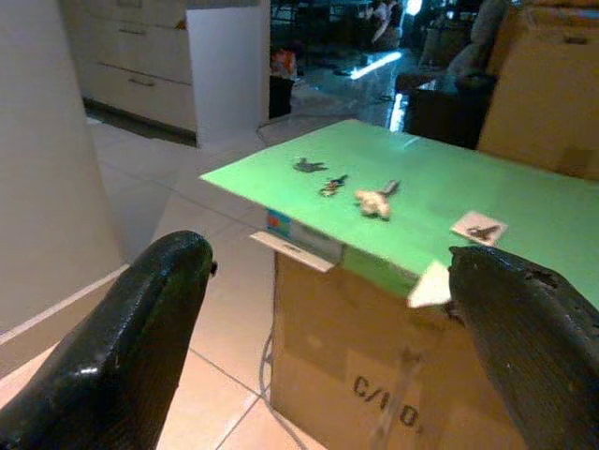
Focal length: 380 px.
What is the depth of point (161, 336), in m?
0.069
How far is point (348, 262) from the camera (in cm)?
41.7
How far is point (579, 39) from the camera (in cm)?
57.0
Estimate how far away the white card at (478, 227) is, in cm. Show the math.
Real span: about 4.9 cm
Edges: (460, 220), (499, 236)
Apparent span = sqrt((499 - 460)^2 + (236 - 220)^2) = 42 px
Distance = focal length * real span / apparent span = 380 * 4.9 / 42 = 44.3 cm
